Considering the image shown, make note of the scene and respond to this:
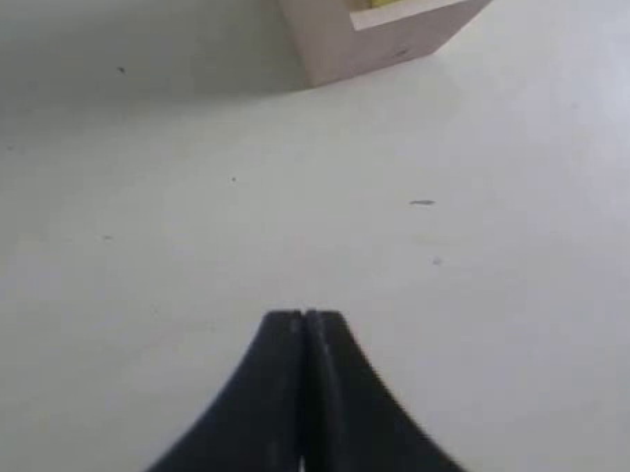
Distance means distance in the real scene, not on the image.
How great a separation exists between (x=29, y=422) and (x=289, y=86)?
206mm

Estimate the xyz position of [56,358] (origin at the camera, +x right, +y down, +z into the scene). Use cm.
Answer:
(-11.9, 5.6, 32.0)

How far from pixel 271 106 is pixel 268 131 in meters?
0.014

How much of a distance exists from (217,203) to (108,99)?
0.076m

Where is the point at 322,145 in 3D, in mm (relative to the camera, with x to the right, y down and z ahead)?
(4, -49, 367)

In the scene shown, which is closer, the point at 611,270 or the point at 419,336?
the point at 419,336

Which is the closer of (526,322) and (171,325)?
(171,325)

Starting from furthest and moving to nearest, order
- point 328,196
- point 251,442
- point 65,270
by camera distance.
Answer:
point 328,196, point 65,270, point 251,442

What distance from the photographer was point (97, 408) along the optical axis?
0.321 metres

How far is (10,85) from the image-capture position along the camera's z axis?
13.01 inches

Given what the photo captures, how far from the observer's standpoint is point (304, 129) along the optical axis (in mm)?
365

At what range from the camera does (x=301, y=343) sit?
0.338ft

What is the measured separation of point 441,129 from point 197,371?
18.6 centimetres

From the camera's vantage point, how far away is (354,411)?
0.085 meters

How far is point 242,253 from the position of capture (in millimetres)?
348

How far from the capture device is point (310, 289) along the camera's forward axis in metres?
0.354

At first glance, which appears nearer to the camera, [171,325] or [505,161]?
[171,325]

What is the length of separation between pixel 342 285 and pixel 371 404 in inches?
10.66

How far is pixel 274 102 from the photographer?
363 mm

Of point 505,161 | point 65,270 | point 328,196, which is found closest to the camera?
point 65,270

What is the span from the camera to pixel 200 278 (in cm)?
34.1

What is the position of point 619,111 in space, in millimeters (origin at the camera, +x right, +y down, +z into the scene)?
(185, -76, 417)

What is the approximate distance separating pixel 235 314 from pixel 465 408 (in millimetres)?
129
